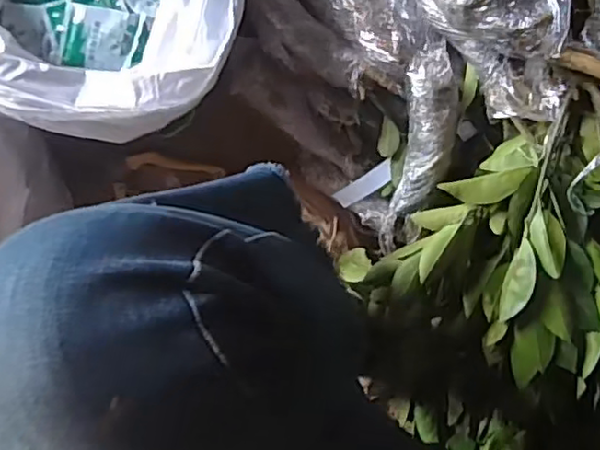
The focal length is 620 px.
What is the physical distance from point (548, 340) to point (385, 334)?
15.1 centimetres

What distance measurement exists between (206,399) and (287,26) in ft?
1.363

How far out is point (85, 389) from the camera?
0.909 feet

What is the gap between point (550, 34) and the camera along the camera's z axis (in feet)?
1.583

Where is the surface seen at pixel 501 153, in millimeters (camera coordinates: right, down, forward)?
(196, -68, 575)

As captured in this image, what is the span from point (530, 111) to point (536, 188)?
7.2 cm

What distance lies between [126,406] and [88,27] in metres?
0.427

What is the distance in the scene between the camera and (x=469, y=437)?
0.700 meters

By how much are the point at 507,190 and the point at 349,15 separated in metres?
0.227

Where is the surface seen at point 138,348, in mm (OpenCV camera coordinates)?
(-62, 47, 286)

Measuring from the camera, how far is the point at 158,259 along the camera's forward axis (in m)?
0.301

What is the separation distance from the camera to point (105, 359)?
28.0cm

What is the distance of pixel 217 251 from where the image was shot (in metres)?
0.326

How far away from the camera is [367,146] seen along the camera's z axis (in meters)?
0.642

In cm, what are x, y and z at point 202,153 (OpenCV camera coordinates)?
(-10.8, -9.0, 77.3)

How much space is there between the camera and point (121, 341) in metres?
0.283

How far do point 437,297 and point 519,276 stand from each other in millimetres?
78

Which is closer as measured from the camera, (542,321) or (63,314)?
(63,314)

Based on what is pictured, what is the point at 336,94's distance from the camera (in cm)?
64.9
